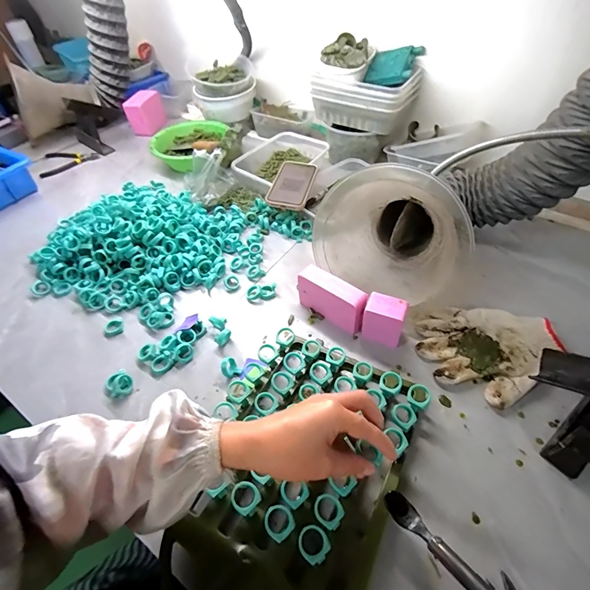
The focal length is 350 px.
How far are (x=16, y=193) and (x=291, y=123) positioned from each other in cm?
70.2

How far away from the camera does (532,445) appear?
419 mm

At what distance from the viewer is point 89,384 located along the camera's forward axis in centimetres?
49.8

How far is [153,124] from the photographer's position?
3.436 ft

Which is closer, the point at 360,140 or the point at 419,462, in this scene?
the point at 419,462

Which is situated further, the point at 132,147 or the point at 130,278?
the point at 132,147

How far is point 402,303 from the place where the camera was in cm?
48.4

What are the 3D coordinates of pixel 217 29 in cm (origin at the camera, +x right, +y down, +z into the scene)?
(-25.4, -87.4, 114.9)

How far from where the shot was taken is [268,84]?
0.995 metres

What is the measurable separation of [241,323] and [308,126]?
25.95 inches

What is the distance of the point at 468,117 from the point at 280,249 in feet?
1.743

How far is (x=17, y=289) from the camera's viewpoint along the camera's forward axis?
2.088ft

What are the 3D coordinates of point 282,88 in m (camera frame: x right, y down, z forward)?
(-0.037, -0.591, 0.999)

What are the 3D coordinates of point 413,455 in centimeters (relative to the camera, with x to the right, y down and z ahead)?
(14.1, 19.1, 41.6)

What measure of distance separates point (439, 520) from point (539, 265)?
490 mm

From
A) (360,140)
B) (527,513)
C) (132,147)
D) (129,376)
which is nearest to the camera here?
(527,513)

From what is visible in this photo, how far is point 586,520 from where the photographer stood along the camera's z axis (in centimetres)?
36.5

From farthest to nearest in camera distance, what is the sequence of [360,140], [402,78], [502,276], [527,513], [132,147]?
1. [132,147]
2. [360,140]
3. [402,78]
4. [502,276]
5. [527,513]

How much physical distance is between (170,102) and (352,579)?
1.189 metres

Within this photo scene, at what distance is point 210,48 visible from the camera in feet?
3.992

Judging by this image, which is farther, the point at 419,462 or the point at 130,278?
the point at 130,278

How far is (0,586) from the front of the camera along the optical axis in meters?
0.247

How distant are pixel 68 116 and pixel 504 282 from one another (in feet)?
3.957
